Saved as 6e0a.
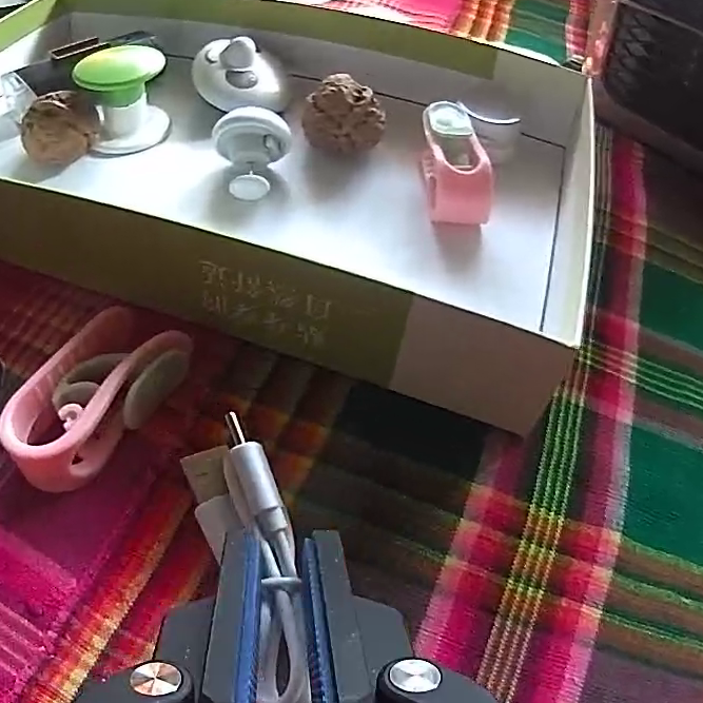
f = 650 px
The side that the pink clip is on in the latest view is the left.
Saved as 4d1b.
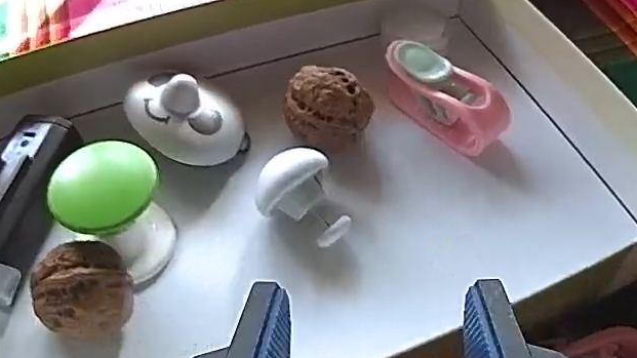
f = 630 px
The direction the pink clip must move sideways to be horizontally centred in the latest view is left.
